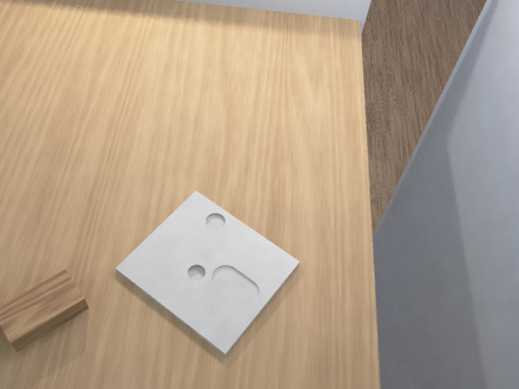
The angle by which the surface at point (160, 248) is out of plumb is 90 deg.
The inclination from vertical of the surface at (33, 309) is 90 deg.
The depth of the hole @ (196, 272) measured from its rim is 0.8 centimetres.
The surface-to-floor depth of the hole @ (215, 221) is 0.5 centimetres.
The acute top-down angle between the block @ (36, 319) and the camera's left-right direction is 38 deg.
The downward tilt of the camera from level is 55 deg.
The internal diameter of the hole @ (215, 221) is 3.1 centimetres.
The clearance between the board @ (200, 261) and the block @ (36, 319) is 6.0 centimetres.
